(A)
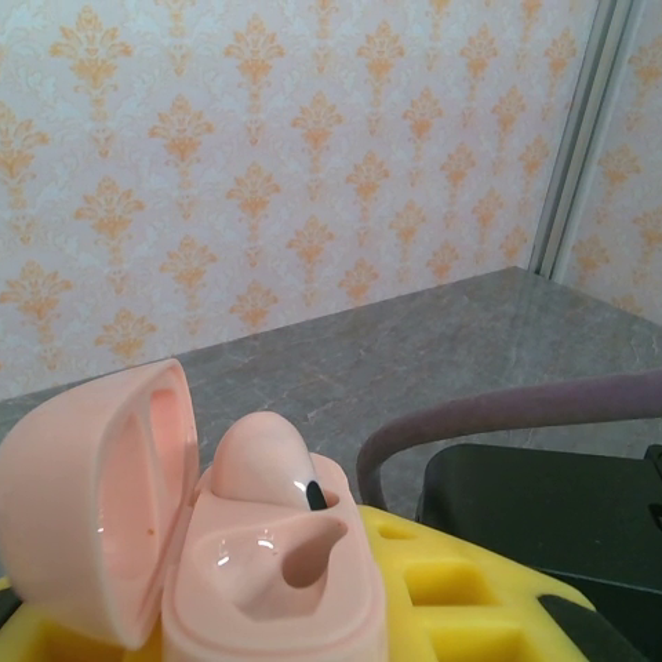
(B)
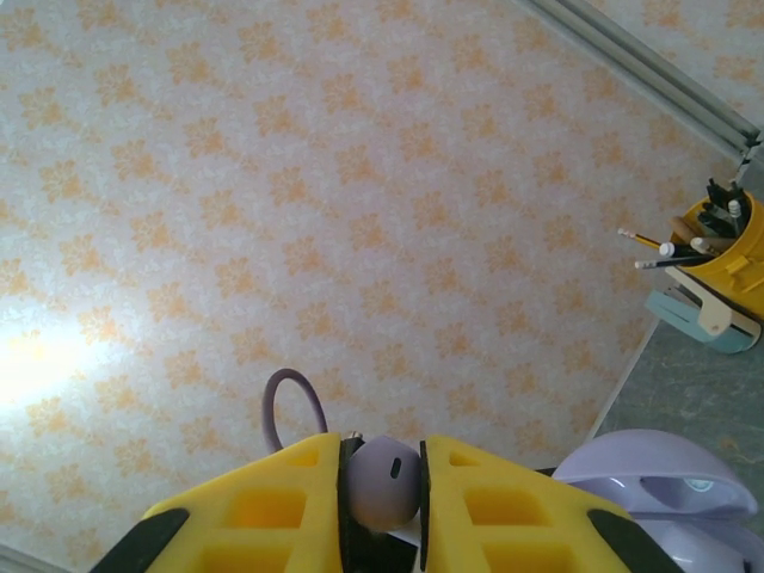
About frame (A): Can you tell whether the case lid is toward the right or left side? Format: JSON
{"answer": "left"}
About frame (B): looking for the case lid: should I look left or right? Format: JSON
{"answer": "right"}
